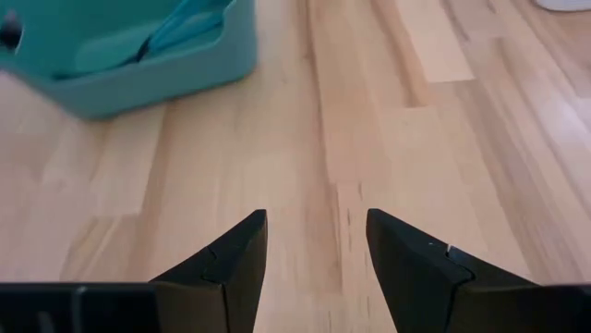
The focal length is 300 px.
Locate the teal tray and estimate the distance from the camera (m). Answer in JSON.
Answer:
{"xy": [129, 46], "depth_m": 0.311}

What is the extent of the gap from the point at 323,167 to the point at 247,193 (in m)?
0.059

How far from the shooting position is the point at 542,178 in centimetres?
20.5

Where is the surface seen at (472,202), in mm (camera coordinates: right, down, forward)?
(121, 23, 200)

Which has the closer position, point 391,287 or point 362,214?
point 391,287

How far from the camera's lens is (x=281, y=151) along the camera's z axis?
0.767 ft

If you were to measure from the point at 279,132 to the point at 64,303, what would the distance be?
21.4cm

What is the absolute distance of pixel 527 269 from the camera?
0.577 ft

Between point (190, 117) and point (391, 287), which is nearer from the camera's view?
point (391, 287)

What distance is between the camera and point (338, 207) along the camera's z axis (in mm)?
206

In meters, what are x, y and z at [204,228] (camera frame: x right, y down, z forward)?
(-0.061, 0.042, 0.206)

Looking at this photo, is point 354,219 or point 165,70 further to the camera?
point 165,70

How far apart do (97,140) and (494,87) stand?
34.2 centimetres

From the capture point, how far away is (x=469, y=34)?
0.285 m

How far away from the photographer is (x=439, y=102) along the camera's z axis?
0.246 metres

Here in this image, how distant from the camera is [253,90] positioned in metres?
0.270

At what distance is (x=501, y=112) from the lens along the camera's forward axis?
23.5 centimetres

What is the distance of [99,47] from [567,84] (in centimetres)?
44.2
